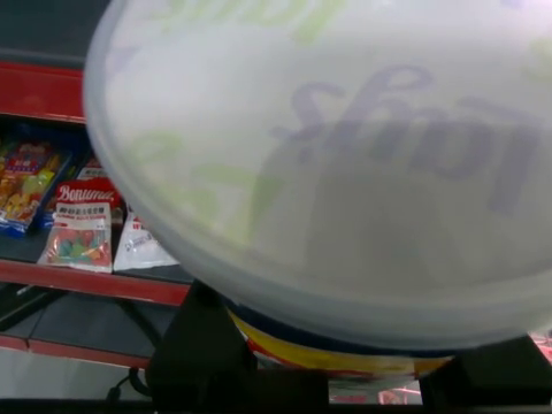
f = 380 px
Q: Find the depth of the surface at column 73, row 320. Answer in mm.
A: Looks like 1016 mm.
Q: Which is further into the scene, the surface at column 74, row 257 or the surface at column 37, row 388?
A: The surface at column 37, row 388 sits farther back.
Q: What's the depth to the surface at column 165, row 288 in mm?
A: The surface at column 165, row 288 sits about 647 mm away.
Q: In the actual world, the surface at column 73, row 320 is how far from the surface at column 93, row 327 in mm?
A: Close to 62 mm.
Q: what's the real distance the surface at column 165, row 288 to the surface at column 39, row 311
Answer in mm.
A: About 601 mm.
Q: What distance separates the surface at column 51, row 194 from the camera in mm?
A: The camera is 718 mm from the surface at column 51, row 194.
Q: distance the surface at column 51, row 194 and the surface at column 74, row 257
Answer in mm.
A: Around 142 mm.
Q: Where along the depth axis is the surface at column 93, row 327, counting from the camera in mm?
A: 1004 mm.
